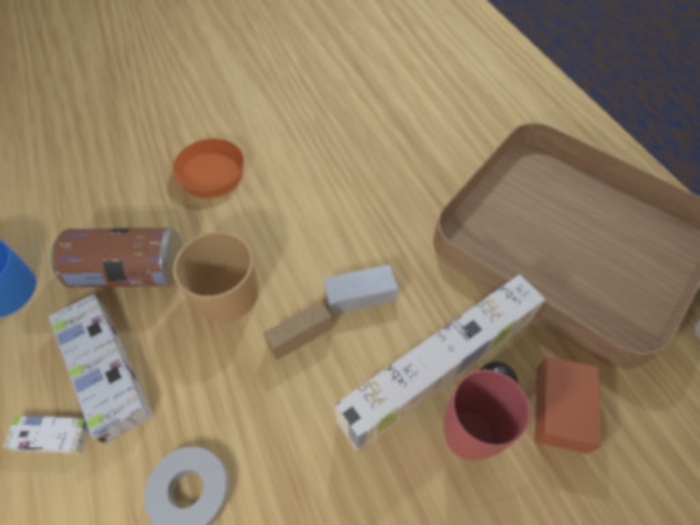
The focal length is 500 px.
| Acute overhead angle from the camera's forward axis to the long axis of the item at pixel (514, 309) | 55 degrees |
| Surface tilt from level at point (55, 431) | 0 degrees |
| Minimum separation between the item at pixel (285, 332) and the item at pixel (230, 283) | 4 cm |
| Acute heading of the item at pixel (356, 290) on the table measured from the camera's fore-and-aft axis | 77 degrees |
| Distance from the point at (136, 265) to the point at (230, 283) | 10 cm |
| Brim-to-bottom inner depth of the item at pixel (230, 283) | 6 cm |
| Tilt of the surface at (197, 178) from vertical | 90 degrees |
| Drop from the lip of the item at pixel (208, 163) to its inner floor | 2 cm |
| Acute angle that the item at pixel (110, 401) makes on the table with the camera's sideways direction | 57 degrees |
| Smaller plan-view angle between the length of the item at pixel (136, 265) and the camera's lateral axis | 1 degree |
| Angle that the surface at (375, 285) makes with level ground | 1 degree |
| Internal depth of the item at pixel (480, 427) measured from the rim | 9 cm |
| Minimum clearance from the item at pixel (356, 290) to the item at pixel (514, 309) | 7 cm |
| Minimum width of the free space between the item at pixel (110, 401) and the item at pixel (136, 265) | 1 cm |
